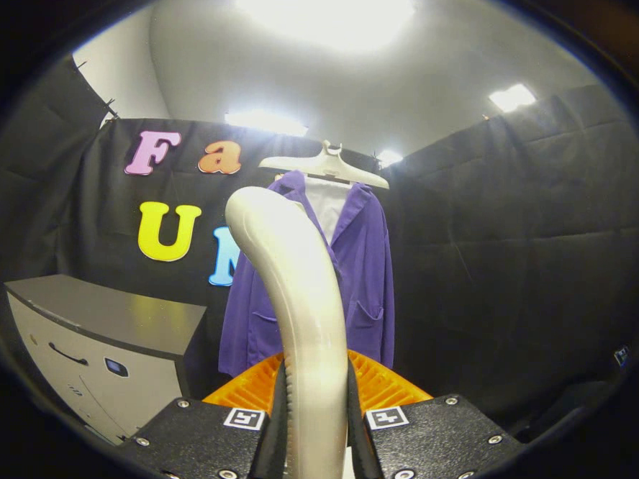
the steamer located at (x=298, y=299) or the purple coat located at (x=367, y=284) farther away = the purple coat
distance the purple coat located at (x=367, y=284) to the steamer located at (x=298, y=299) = 49 centimeters
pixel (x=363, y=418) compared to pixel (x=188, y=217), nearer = pixel (x=363, y=418)
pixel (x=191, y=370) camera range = 30 centimeters
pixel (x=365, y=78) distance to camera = 173 centimeters
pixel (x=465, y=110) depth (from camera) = 189 centimeters
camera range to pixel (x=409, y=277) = 103 centimeters
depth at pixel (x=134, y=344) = 24 centimeters
